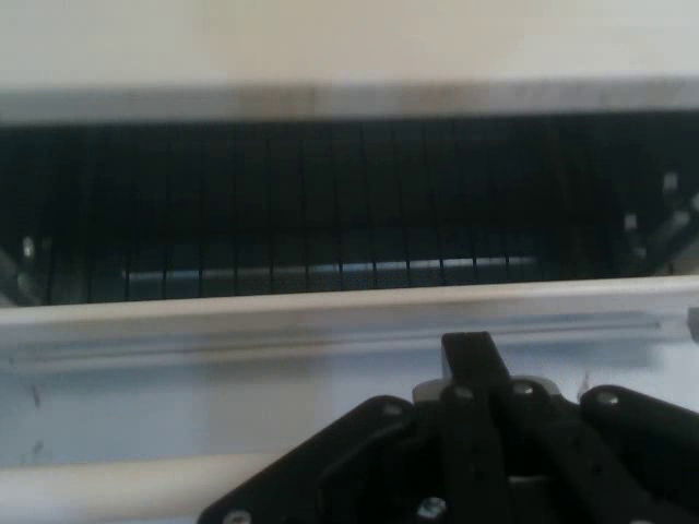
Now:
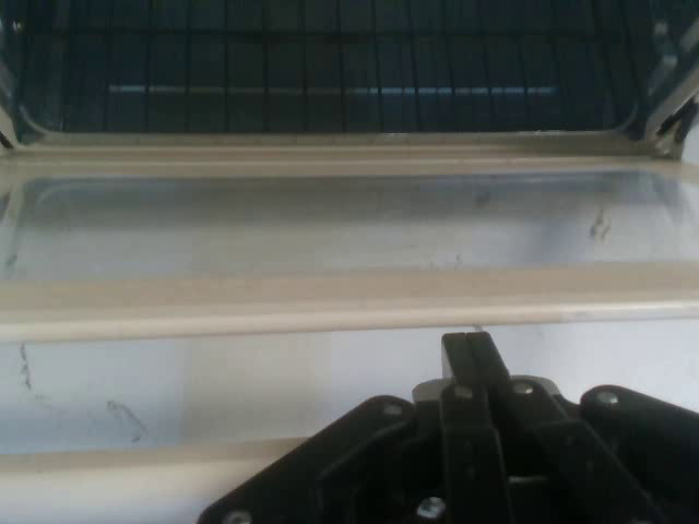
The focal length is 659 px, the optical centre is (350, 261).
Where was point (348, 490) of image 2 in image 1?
on the gripper
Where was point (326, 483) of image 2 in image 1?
on the gripper
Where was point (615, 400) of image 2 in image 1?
on the gripper
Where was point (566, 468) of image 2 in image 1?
on the gripper
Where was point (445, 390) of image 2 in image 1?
on the gripper
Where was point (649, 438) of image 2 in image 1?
on the gripper
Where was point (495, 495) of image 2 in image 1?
on the gripper
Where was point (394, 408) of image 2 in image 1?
on the gripper
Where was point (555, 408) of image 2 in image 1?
on the gripper
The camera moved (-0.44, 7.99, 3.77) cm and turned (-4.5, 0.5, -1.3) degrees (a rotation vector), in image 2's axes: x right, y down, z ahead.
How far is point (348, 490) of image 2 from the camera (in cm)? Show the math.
Same point in image 1: it moves with the camera, so can't triangulate
Estimated depth ≈ 11.8 cm
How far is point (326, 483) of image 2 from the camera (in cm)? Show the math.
Same point in image 1: it moves with the camera, so can't triangulate
Estimated depth ≈ 11.3 cm
